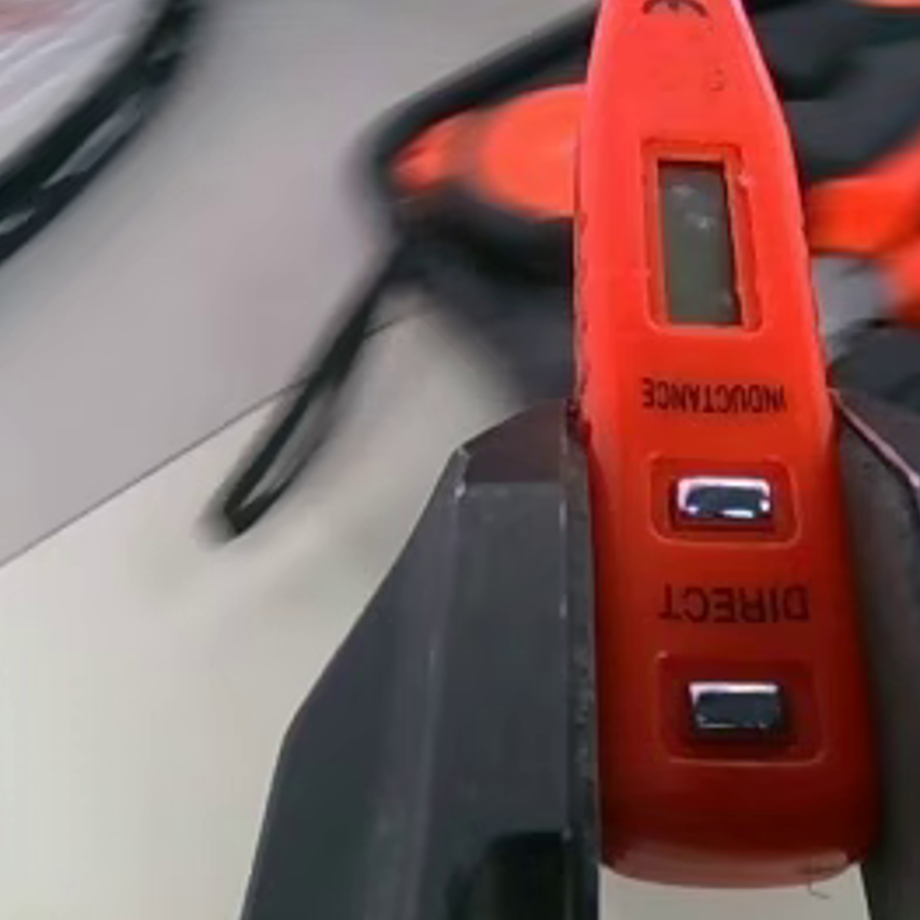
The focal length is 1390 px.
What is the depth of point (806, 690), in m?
0.079
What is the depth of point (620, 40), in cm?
10.9
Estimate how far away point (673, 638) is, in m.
0.080
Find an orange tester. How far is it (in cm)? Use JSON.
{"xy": [732, 683], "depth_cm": 7.9}
